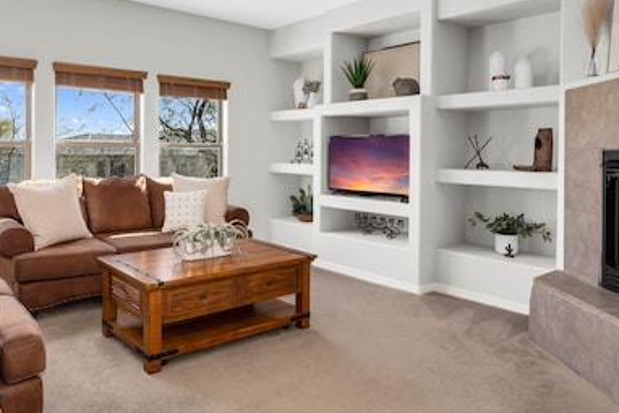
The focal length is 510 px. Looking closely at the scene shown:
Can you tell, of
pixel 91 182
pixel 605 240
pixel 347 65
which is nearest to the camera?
pixel 605 240

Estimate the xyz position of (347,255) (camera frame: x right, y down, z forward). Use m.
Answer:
(0.34, 0.46, 5.12)

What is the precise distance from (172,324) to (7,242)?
54.0 inches

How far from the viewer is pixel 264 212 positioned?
6233 millimetres

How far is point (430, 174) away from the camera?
15.0ft

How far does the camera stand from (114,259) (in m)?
3.17

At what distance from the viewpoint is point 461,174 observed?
447cm

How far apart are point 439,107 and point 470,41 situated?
785mm

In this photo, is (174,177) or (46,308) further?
(174,177)

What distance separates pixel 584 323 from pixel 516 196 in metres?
1.82

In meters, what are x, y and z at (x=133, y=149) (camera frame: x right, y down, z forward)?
(-1.83, -0.59, 5.07)

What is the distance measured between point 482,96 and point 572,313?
189 cm

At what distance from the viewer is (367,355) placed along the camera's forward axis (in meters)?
3.16

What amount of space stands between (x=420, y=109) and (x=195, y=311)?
2616mm

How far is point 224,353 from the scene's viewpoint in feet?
9.99

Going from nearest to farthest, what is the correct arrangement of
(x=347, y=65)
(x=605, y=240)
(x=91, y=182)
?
(x=605, y=240)
(x=91, y=182)
(x=347, y=65)

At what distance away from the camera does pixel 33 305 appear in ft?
11.3

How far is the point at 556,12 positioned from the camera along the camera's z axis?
4215mm

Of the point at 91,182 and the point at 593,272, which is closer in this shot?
the point at 593,272

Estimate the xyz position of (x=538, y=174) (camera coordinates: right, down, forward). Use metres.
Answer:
(1.66, -0.26, 4.01)

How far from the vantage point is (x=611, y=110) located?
310 centimetres

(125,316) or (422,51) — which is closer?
(125,316)

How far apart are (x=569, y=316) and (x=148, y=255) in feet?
8.27
